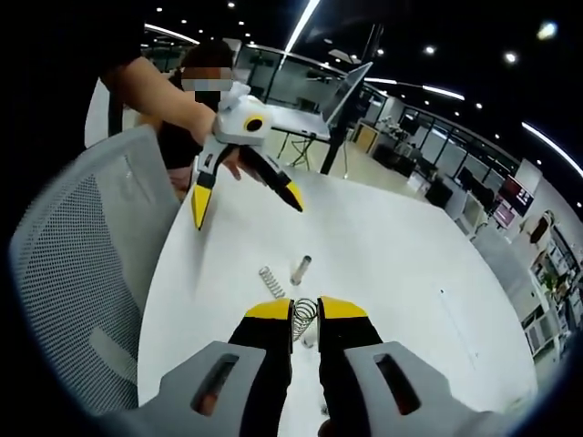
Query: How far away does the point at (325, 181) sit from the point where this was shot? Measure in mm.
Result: Estimated at 619 mm.
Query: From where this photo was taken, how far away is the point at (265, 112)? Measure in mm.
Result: Maybe 223 mm.
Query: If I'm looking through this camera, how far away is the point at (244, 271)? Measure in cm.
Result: Roughly 27.0 cm.
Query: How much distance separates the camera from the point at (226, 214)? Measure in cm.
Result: It's about 35.3 cm away.
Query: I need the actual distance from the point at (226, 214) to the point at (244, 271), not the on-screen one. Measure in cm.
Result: The distance is about 13.3 cm.
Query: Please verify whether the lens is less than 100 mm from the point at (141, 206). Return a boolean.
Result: False
